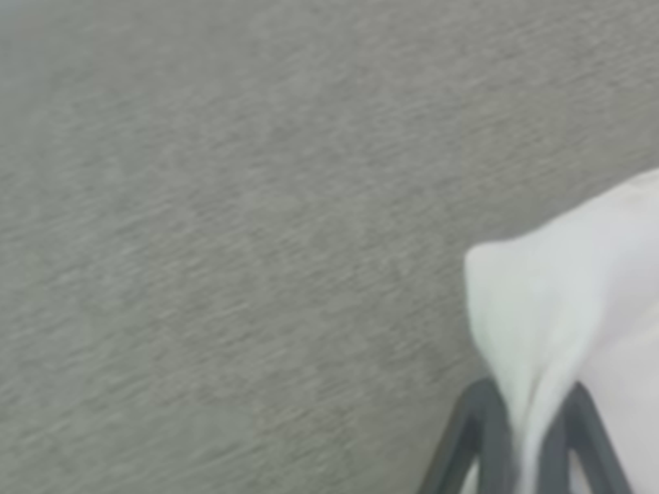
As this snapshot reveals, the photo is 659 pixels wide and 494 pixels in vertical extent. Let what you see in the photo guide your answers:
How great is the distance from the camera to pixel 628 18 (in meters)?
0.215

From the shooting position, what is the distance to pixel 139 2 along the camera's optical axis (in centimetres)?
24.7

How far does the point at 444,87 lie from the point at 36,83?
0.104 m

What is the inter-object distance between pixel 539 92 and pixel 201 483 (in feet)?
0.409

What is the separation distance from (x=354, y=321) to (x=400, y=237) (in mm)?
24

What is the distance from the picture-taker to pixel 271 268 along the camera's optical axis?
0.640 feet

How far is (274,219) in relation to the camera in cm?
20.1

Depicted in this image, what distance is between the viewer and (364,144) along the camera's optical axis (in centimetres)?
20.8

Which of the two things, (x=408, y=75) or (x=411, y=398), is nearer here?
(x=411, y=398)

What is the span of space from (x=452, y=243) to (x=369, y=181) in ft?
0.087

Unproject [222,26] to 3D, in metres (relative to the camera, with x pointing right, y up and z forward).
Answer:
(-0.026, 0.058, 0.237)

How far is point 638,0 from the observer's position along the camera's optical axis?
8.58 inches

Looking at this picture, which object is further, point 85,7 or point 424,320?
point 85,7

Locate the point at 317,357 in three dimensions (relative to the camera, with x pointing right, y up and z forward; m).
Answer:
(-0.003, -0.024, 0.182)

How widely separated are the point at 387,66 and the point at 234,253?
65mm

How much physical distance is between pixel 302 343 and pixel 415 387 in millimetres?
27

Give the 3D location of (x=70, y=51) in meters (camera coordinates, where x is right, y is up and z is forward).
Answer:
(-0.065, 0.050, 0.241)

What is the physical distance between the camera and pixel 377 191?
0.200m

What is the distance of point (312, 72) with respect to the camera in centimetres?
22.3

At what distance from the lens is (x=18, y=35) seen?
9.75 inches
